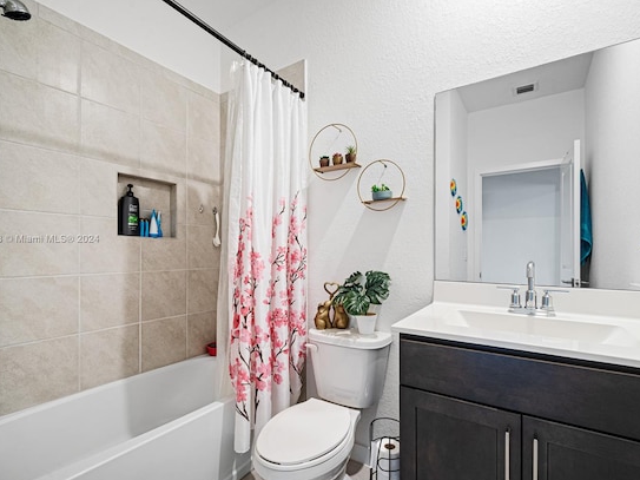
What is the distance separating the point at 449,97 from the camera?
5.46 feet

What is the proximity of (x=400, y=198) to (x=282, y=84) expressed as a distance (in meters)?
0.92

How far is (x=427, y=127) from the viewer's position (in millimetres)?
1727

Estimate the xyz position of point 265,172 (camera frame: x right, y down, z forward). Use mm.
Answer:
(-281, -349, 1802)

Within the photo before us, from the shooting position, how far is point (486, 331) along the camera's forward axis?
1.14 metres

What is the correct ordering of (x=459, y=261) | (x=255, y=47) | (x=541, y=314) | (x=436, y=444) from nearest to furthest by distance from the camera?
1. (x=436, y=444)
2. (x=541, y=314)
3. (x=459, y=261)
4. (x=255, y=47)

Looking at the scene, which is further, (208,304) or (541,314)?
(208,304)

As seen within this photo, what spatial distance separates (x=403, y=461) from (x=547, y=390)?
555 mm

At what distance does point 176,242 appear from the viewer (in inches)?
90.4

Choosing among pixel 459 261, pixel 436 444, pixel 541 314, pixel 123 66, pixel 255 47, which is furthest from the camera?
pixel 255 47

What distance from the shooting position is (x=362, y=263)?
1.93 metres

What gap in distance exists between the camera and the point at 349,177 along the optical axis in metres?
1.99

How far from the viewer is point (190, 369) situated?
90.2 inches

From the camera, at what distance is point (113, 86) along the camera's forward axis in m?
1.97

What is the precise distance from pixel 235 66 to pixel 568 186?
1.64m

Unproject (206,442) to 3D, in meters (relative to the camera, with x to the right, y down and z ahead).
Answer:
(-0.53, 0.95, 1.63)

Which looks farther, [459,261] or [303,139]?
[303,139]

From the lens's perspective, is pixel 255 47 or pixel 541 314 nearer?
pixel 541 314

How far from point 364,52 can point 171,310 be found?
1.97m

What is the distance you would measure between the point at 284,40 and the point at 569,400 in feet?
7.90

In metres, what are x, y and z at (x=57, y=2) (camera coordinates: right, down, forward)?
(-1.32, -1.19, 1.76)

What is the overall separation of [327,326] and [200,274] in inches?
43.3

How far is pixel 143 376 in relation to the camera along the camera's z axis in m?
2.04
